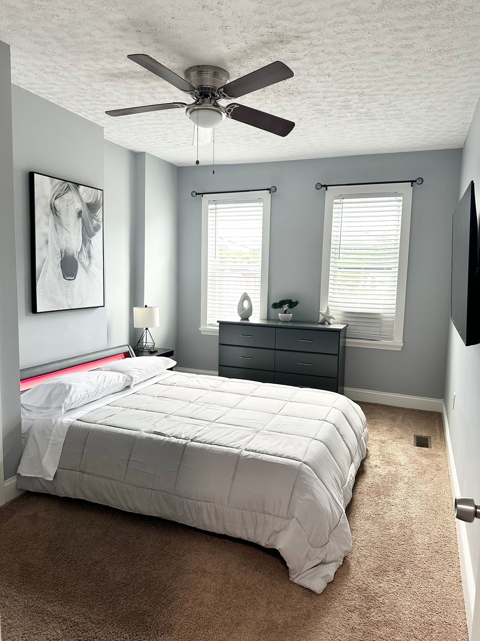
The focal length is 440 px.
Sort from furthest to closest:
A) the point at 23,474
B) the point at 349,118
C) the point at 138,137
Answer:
the point at 138,137 → the point at 349,118 → the point at 23,474

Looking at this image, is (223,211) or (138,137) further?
(223,211)

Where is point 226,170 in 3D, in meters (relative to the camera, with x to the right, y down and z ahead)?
(-0.17, -1.84, 5.37)

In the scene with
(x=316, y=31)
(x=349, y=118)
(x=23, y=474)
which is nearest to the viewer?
(x=316, y=31)

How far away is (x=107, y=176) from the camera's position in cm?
443

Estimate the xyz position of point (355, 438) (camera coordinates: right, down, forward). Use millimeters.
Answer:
(814, 831, 3084)

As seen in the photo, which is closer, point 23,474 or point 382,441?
point 23,474

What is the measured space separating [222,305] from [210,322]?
28cm

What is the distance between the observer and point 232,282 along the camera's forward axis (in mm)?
5480

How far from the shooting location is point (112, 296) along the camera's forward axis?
15.1 feet

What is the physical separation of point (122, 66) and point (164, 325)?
323 cm

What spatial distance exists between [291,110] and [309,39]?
1085 mm

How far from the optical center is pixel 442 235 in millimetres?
4461

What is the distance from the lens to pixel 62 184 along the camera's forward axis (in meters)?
3.51

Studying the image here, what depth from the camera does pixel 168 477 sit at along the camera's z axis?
245 centimetres

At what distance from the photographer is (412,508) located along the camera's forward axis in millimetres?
2771

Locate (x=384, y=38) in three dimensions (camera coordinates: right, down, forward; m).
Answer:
(0.77, -1.50, 2.33)

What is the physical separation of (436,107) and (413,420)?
2.83 m

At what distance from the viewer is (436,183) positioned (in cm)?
444

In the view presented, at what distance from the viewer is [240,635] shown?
1784mm

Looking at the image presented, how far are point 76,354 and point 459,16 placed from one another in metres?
3.51

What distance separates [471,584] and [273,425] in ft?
4.29

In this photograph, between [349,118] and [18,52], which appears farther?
[349,118]
